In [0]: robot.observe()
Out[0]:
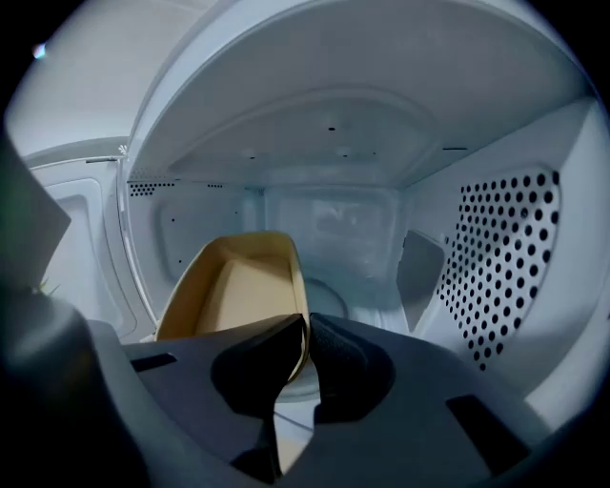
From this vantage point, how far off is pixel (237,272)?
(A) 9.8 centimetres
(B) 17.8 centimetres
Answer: B
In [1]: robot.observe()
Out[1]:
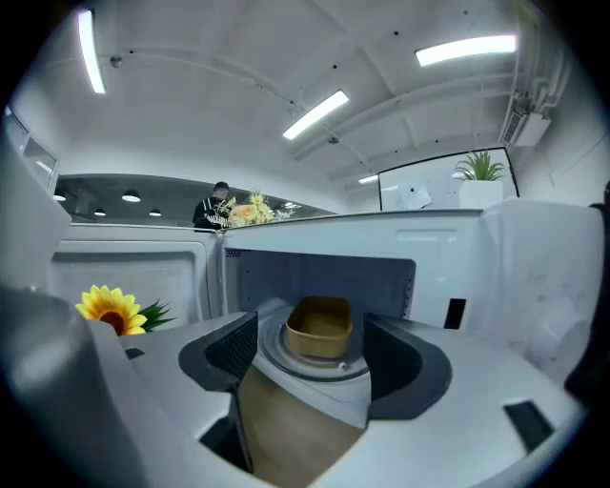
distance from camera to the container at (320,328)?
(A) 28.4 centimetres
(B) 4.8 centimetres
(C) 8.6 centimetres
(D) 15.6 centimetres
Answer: A
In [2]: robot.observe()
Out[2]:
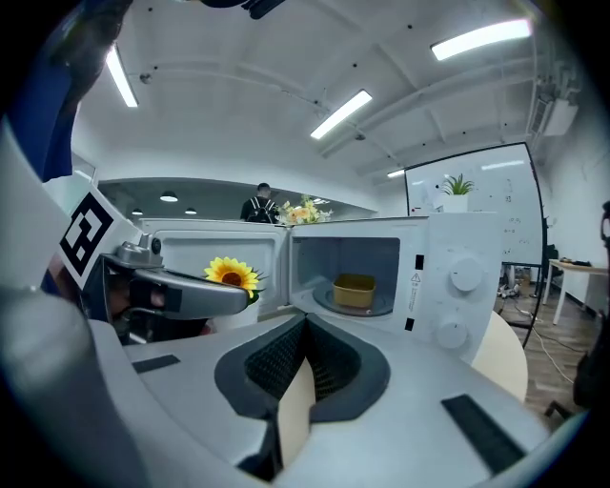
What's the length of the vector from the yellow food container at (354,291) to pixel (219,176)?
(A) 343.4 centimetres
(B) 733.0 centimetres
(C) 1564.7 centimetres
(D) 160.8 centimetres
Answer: A
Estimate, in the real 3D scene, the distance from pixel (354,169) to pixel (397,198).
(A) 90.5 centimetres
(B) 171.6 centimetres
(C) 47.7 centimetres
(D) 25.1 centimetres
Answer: B
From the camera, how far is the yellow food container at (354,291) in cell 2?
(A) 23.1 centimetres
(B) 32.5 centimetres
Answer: B
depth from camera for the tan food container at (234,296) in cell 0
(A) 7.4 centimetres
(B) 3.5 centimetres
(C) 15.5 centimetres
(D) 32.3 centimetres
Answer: C
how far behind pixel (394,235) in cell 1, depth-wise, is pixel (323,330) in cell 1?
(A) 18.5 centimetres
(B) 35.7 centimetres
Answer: A
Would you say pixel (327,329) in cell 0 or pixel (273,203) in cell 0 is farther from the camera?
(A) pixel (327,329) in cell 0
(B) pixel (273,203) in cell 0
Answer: B
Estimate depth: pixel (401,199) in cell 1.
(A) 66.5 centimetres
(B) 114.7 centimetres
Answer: B
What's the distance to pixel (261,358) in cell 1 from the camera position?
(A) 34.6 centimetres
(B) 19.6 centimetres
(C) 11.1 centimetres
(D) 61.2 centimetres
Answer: B
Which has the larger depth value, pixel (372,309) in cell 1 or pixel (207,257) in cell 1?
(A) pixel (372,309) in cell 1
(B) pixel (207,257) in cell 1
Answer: A
